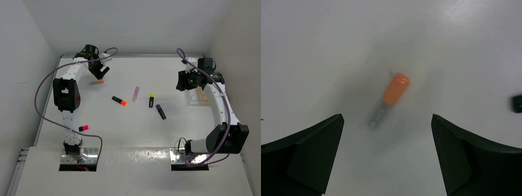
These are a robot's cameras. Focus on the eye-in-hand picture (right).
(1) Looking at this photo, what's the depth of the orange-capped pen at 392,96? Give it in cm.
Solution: Approximately 22.3 centimetres.
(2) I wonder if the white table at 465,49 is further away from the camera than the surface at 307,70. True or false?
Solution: false
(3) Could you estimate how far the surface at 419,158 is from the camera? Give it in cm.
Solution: 27.1 centimetres or so.
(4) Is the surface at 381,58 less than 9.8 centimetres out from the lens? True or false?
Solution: false
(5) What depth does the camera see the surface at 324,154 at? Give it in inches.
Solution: The camera is 4.3 inches from the surface at 324,154.
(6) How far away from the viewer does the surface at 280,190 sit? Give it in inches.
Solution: Close to 2.8 inches.
